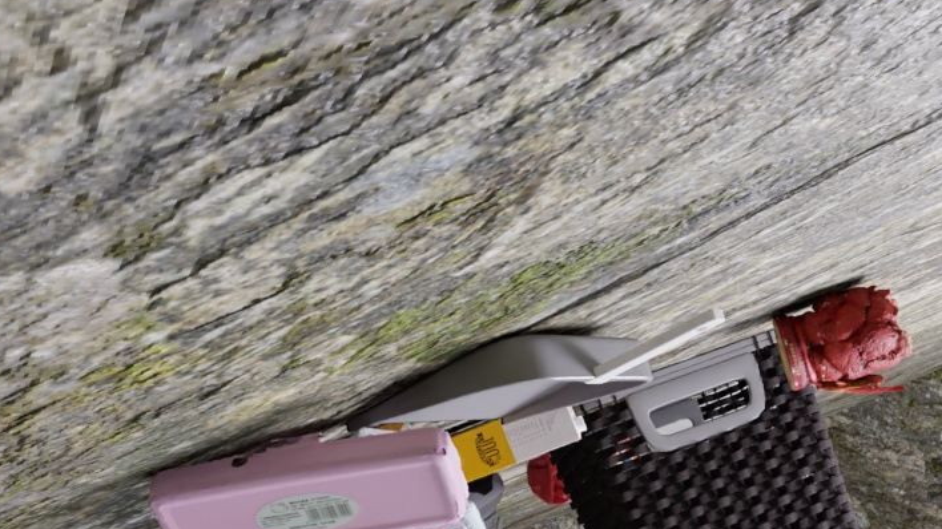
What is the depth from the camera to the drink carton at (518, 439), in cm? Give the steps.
Edge pixels: (460, 458), (581, 416)
Real span parallel to the image plane ≈ 11.1 cm
Span in pixels = √((581 − 460)² + (458 − 416)²) = 128 px
Focal length ≈ 1220 px
Depth = focal length × real span / span in pixels = 1220 × 11.1 / 128 = 105.8 cm
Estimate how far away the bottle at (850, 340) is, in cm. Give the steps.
Edge pixels: (777, 340), (910, 340)
Real span parallel to the image plane ≈ 11.8 cm
Span in pixels = 910 − 777 = 133 px
Depth = focal length × real span / span in pixels = 1220 × 11.8 / 133 = 108.2 cm
